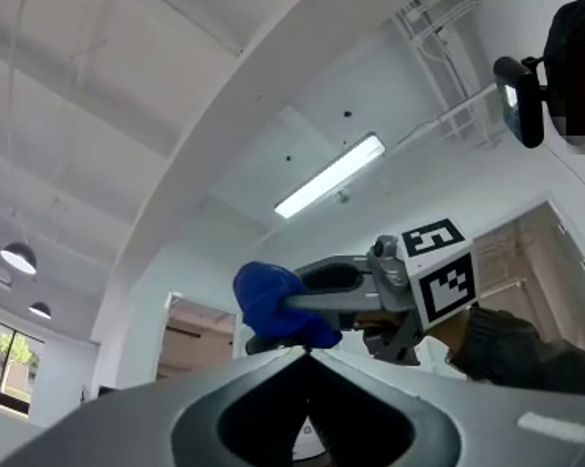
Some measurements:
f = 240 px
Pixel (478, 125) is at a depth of 192.0cm.
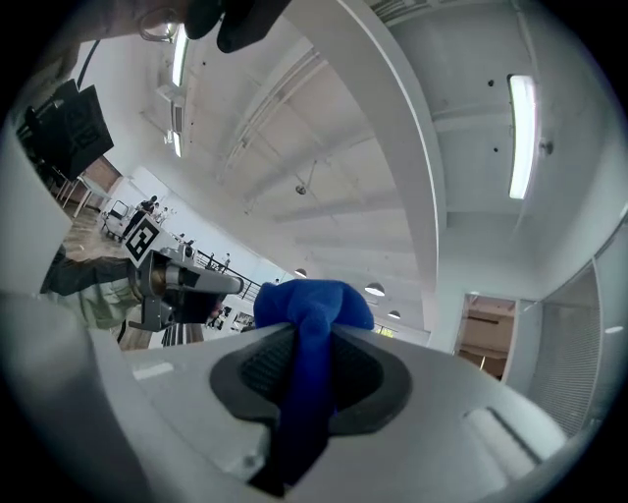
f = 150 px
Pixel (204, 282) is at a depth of 15.5cm.
